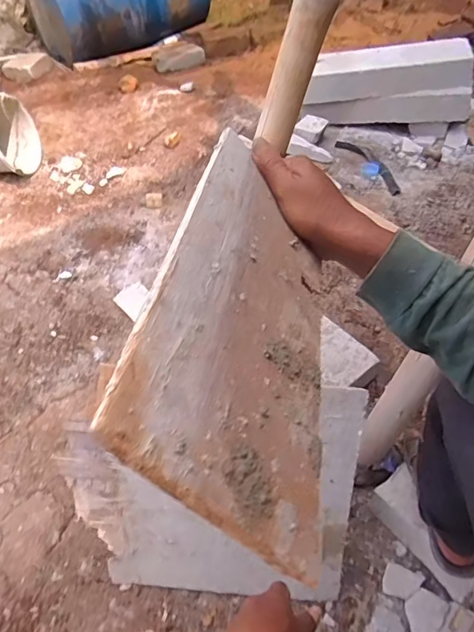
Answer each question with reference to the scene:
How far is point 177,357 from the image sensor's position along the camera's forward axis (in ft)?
0.77

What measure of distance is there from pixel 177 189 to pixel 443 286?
57.09 inches

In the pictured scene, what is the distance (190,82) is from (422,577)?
7.711ft

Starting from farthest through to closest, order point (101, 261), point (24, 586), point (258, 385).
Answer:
point (101, 261), point (24, 586), point (258, 385)

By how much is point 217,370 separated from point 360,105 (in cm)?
187.3

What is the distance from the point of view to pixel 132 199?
5.722 ft

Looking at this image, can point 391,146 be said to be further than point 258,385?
Yes

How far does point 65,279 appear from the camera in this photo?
1415 millimetres

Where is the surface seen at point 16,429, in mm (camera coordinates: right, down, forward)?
(-489, 251, 1087)

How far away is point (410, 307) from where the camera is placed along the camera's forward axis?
16.59 inches

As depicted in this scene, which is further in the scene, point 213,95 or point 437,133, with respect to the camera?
point 213,95

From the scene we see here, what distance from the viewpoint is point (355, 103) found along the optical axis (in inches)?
73.67

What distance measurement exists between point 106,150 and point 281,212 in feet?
5.93

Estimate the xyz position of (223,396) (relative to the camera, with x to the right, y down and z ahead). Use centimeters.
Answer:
(-0.7, 4.1, 24.9)

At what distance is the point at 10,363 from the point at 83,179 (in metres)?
0.90

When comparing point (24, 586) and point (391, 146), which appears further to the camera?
point (391, 146)

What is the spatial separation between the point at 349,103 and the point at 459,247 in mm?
760

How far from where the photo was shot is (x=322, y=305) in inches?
49.49

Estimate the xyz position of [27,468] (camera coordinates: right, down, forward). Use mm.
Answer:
(-436, 317, 1022)

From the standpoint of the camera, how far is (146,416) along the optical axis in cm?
20.1

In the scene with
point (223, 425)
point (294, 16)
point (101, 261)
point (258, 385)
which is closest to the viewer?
point (223, 425)

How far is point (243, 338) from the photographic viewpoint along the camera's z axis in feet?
0.96

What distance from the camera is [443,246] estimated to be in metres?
1.49
